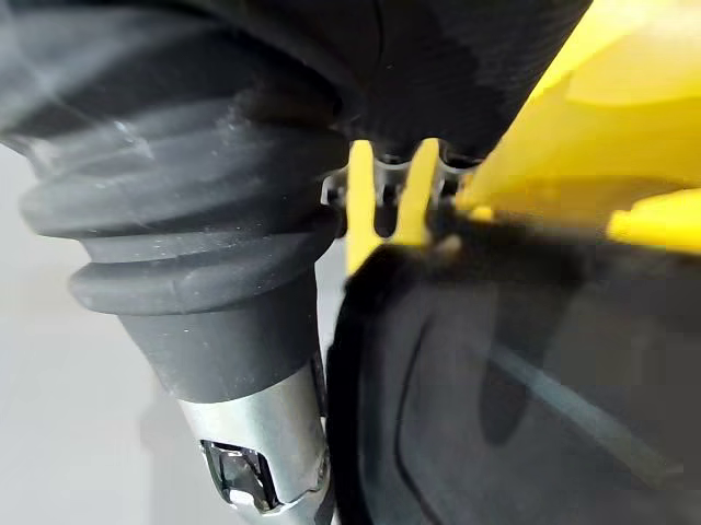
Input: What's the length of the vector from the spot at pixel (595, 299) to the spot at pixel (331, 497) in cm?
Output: 11.9 cm.
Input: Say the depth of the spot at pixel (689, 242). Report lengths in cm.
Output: 10.7 cm.
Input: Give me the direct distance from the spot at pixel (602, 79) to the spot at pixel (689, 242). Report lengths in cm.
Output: 9.0 cm.
